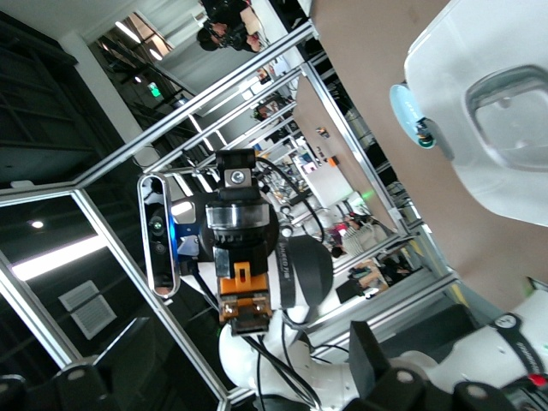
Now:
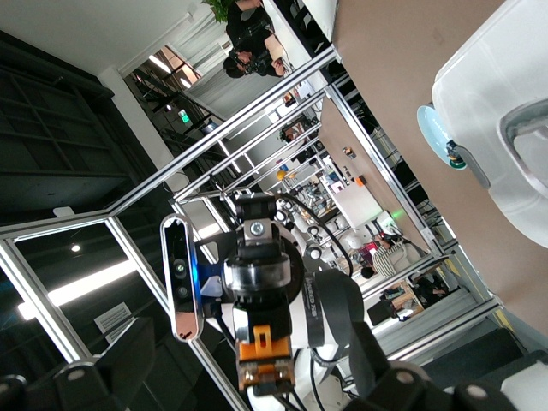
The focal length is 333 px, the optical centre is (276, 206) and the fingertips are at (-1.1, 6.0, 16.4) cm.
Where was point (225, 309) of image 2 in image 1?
[202, 267]
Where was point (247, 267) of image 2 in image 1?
[229, 207]
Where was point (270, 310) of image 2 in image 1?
[249, 248]
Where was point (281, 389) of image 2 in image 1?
[258, 321]
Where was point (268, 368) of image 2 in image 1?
[247, 302]
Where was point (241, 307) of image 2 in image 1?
[222, 246]
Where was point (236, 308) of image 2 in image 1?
[218, 248]
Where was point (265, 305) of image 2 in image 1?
[245, 244]
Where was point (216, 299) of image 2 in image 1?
[193, 257]
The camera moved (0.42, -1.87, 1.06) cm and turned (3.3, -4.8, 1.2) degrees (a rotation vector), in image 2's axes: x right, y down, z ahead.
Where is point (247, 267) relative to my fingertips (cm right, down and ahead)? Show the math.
In image 1: (229, 207)
Lens distortion: small
Without the rotation = (229, 207) rotated by (-3.3, 4.8, -1.2) degrees = (257, 227)
Disparity in y = 227 − 267 = -40 px
Pixels from centre = 227 − 206 = 21 px
Depth = (focal length × move down − pixels from centre × move ahead) / disparity = (333 × (-1.87) − 21 × 1.06) / (-40) = (-622.71 − 22.26) / (-40) = -644.97 / (-40) = 16.1 cm
Right of the camera = (x − centre x) × depth / focal length = (247 − 276) × 16.1 / 333 = -1.4 cm
Down from the camera = (y − centre y) × depth / focal length = (267 − 206) × 16.1 / 333 = 2.9 cm
Offset = (right, down, depth) − fingertips = (-1.4, 2.9, 16.1) − (-1.1, 6.0, 16.4) = (-0.3, -3.1, -0.3) cm
Is that point where the fingertips would close? no
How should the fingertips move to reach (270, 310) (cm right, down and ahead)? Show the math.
In image 1: (249, 248)
Lens distortion: small
Without the rotation = (249, 248) rotated by (-3.3, 4.8, -1.2) degrees = (278, 268)
Disparity in y = 268 − 310 = -42 px
Pixels from centre = 268 − 206 = 62 px
Depth = (focal length × move down − pixels from centre × move ahead) / disparity = (333 × (-1.87) − 62 × 1.06) / (-42) = (-622.71 − 65.72) / (-42) = -688.43 / (-42) = 16.4 cm
Right of the camera = (x − centre x) × depth / focal length = (270 − 276) × 16.4 / 333 = -0.3 cm
Down from the camera = (y − centre y) × depth / focal length = (310 − 206) × 16.4 / 333 = 5.1 cm
Offset = (right, down, depth) − fingertips = (-0.3, 5.1, 16.4) − (-1.1, 6.0, 16.4) = (0.8, -0.9, 0.0) cm
Is that point where the fingertips would close? yes
